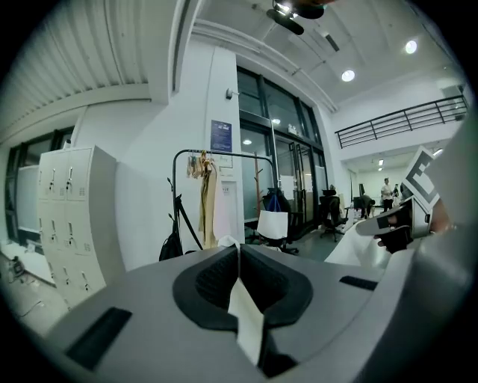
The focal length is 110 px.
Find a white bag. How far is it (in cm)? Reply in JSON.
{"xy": [272, 222], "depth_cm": 114.7}
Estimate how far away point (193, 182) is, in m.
1.29
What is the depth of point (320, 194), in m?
3.19
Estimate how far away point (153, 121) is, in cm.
110.0
